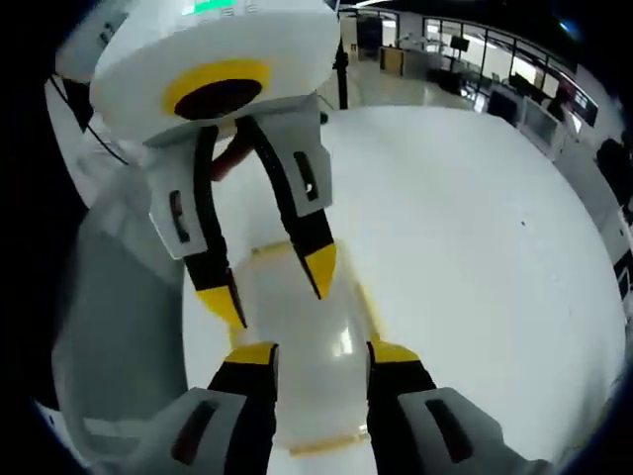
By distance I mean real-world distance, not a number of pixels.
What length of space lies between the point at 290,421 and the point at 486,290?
0.29m

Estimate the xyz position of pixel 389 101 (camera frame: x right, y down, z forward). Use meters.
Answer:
(0.970, -2.006, 2.335)

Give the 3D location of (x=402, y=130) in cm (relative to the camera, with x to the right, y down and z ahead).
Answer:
(20.0, -27.9, 43.0)

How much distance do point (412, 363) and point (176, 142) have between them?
0.15 meters

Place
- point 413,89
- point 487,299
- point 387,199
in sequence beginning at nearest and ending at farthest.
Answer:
point 487,299 → point 387,199 → point 413,89

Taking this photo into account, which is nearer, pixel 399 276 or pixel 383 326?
pixel 383 326

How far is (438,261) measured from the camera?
0.796ft

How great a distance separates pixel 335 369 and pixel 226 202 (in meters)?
0.31

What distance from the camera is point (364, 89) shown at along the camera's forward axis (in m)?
2.65

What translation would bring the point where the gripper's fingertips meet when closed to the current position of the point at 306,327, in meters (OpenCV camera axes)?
(-0.027, 0.036, 0.090)

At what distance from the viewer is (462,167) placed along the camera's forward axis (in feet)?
1.13

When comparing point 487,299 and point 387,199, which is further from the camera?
point 387,199

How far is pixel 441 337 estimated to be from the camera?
0.19 meters

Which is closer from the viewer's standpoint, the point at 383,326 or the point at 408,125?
the point at 383,326

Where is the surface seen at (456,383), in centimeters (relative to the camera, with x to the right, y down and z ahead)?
(15.3, 15.7, 15.9)

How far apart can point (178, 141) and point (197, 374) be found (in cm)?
25.5

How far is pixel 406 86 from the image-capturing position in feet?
9.29

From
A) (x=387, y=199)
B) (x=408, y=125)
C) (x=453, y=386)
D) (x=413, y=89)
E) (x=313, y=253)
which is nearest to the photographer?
(x=313, y=253)

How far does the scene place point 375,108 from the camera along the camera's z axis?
0.52m

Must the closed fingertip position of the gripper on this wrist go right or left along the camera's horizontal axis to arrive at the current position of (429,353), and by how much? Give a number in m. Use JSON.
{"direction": "right", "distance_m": 0.109}

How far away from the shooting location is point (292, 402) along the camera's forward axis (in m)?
0.17

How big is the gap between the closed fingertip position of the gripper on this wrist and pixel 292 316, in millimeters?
111

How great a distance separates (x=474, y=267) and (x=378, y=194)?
183mm

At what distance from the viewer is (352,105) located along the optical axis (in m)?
2.26

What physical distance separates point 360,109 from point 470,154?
1.090 ft

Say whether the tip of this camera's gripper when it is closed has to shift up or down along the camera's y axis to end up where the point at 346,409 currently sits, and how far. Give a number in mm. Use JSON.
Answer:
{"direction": "down", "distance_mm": 114}

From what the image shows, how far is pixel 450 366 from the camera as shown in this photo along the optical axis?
0.17 metres
